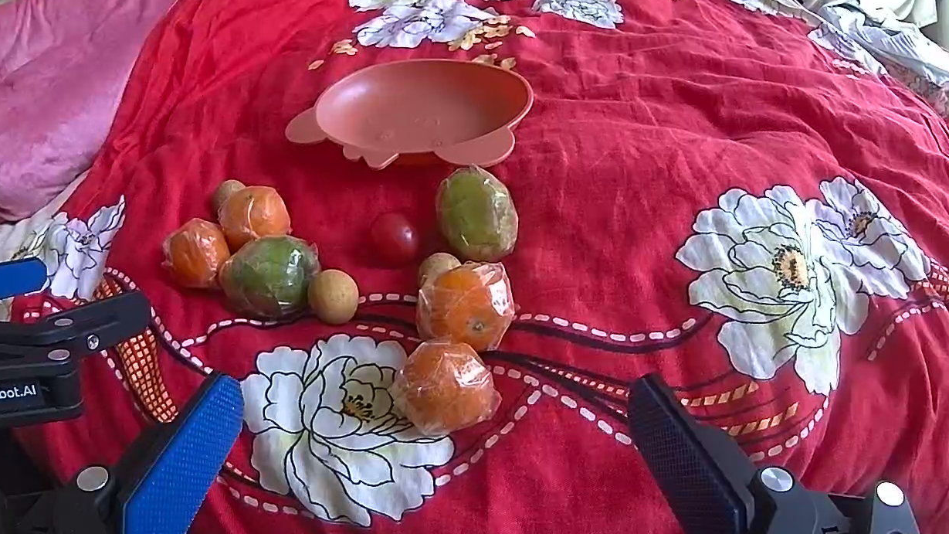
If the wrapped green mango were slid to the pink plate at (x=418, y=107), which way would it move in the image, down or up?
=> Up
To place the pink plate at (x=418, y=107) at the small brown round fruit at (x=335, y=295), would a person move it down or up in the picture?
=> Down
is the small brown round fruit at (x=335, y=295) less than 0.05 meters across
=> Yes
To get to the wrapped green mango, which way along the depth axis does the pink plate at (x=418, y=107) move, closer to the camera or farther from it?
=> Closer
Tell me whether the pink plate at (x=418, y=107) has to head closer to the camera or farther from the camera to reach the small brown round fruit at (x=335, y=295).
=> Closer
Using the pink plate at (x=418, y=107) as the anchor, which vertical direction in the image is the small red tomato at (x=395, y=237)? Answer up or down.
=> Down
